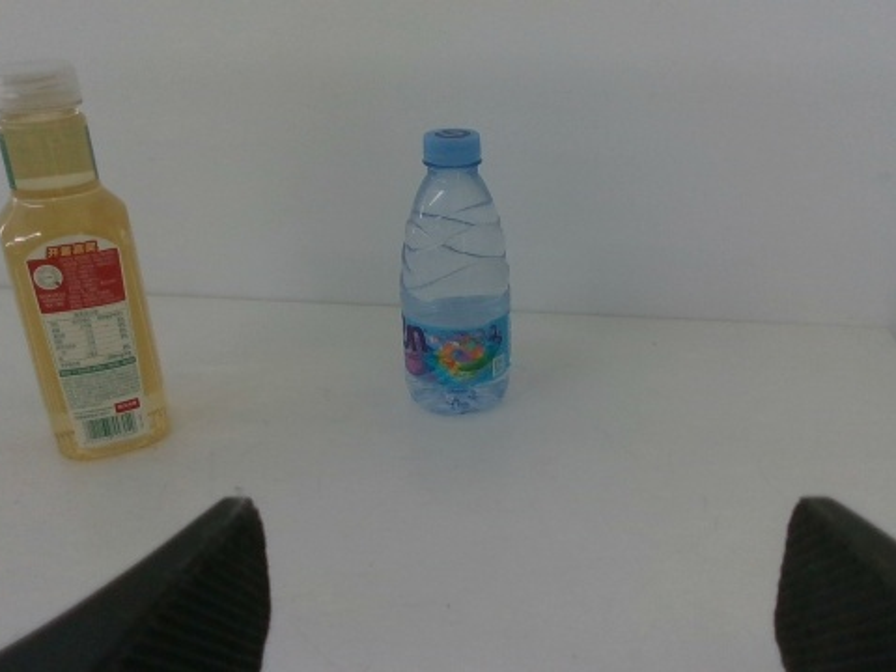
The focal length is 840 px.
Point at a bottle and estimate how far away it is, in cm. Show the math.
Pixel: (62, 221)
Edges: (26, 64), (114, 452)
Span in the image = sqrt((114 - 26)^2 + (452 - 64)^2) = 398 px
True span ≈ 20.4 cm
Distance = focal length * true span / span in the image = 840 * 20.4 / 398 = 43.1 cm
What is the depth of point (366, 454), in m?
0.473
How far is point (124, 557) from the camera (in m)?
0.394
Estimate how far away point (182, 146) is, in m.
0.630
